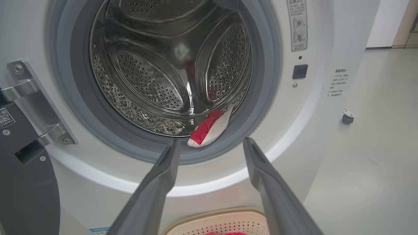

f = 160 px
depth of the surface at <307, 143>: 32.1 cm.
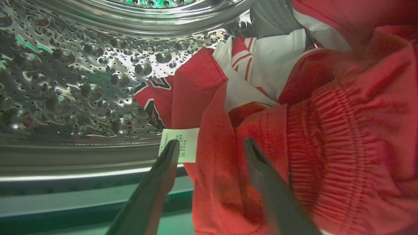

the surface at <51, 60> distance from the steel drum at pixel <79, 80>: 4.1 cm.
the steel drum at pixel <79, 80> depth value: 21.3 cm.
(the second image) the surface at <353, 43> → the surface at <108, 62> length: 29.4 cm.
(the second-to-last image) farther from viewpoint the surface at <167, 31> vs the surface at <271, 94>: The surface at <167, 31>.
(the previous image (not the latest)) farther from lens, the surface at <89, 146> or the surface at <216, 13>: The surface at <216, 13>.
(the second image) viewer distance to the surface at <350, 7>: 14.5 cm.
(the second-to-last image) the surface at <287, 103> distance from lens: 27.7 cm.
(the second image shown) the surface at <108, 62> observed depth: 23.4 cm.
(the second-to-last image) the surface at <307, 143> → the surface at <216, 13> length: 44.3 cm.
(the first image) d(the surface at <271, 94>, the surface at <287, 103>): 3.3 cm.
